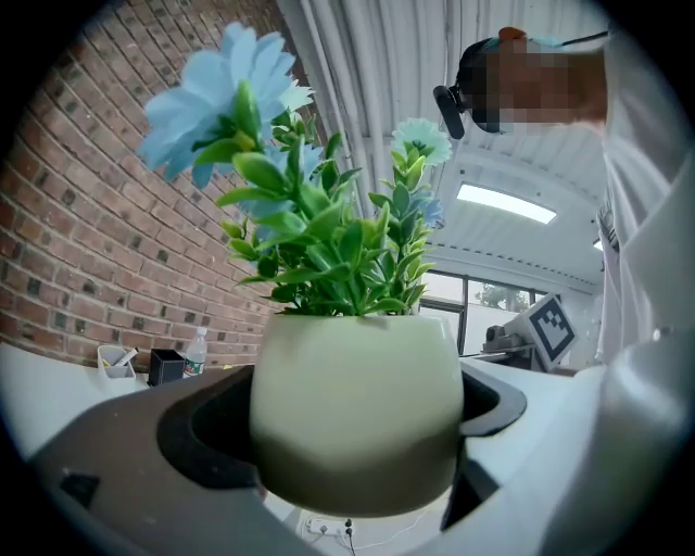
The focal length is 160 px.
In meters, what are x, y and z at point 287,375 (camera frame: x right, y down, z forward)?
(-0.026, 0.041, 0.062)

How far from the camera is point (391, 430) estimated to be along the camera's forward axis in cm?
4.9

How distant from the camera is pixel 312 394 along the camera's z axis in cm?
5.8

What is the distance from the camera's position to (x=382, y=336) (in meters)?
0.069

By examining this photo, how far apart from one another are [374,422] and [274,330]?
61mm

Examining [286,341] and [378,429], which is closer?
[378,429]

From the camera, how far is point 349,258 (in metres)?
0.075

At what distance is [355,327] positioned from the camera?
0.071 m

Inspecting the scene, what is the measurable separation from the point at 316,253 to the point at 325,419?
0.069 metres

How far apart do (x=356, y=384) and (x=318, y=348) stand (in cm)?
2.2

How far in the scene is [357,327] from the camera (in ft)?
0.234

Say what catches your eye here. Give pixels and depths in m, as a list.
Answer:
- pot (356, 407): 0.054 m

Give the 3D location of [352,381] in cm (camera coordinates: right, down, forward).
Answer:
(0.1, 4.1, 5.9)

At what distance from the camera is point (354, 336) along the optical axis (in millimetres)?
69

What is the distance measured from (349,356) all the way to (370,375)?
12mm

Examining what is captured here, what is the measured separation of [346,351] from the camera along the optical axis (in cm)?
6.5
